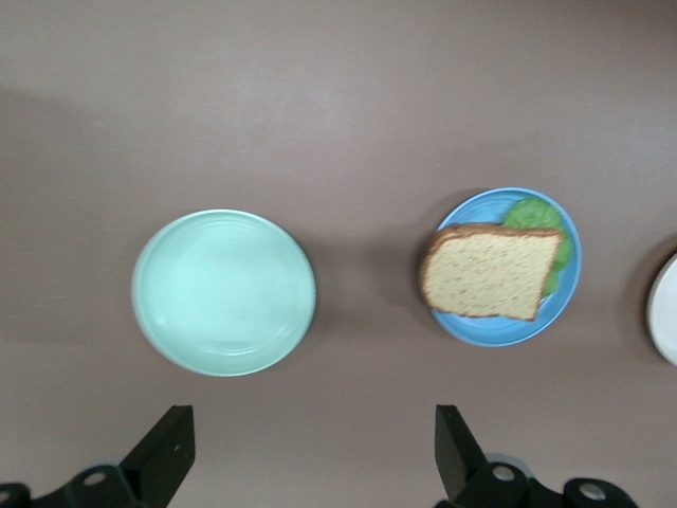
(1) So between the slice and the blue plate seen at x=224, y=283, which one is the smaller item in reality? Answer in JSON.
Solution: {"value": "slice"}
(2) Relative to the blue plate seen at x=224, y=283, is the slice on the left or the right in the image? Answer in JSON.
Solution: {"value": "right"}
